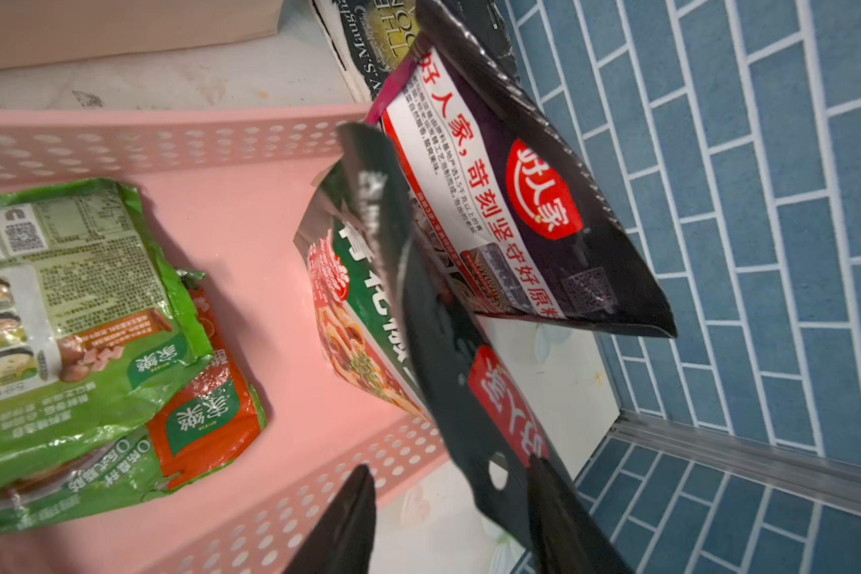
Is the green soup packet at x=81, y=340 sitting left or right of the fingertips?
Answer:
Left for the green soup packet at x=81, y=340.
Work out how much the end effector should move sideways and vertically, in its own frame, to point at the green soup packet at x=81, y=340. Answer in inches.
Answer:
It's 8.3 inches to the left and 1.1 inches down in the gripper's frame.
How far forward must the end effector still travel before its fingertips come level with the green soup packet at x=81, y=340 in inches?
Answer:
Roughly 3.8 inches.
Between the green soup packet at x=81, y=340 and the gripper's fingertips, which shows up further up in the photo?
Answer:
The green soup packet at x=81, y=340 is further up in the photo.
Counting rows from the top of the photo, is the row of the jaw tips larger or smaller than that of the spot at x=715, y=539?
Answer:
The row number is smaller for the jaw tips.
